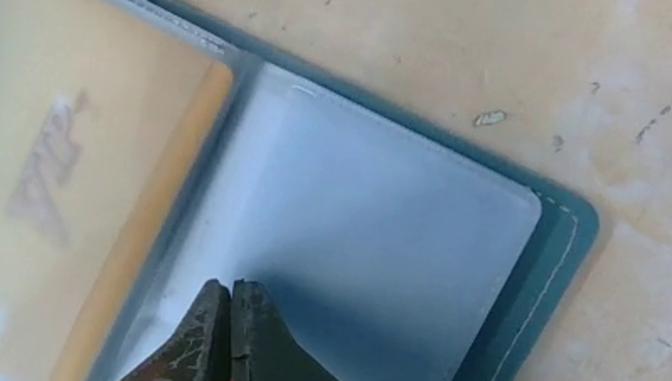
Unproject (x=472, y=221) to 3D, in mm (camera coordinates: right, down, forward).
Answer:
(25, 6, 140)

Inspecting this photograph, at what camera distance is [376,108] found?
149mm

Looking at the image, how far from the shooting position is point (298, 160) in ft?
0.48

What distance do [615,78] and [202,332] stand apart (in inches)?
3.45

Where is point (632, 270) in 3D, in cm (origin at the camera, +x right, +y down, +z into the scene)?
(5.3, 1.5, 13.8)

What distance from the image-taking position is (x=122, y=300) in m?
0.15

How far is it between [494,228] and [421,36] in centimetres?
4.0

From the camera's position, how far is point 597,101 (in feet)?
0.46

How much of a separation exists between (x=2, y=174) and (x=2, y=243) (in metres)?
0.01

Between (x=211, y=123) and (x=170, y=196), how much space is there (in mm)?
17

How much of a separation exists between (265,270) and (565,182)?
0.06 m

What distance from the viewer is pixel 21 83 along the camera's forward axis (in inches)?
5.89

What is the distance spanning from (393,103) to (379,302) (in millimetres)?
40

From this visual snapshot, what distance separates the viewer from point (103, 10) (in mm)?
146

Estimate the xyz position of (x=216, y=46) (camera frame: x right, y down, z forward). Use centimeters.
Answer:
(-2.5, -3.0, 14.9)

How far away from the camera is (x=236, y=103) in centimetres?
15.0

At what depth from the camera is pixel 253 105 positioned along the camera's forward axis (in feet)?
0.49

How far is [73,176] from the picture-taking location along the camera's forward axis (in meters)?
0.15
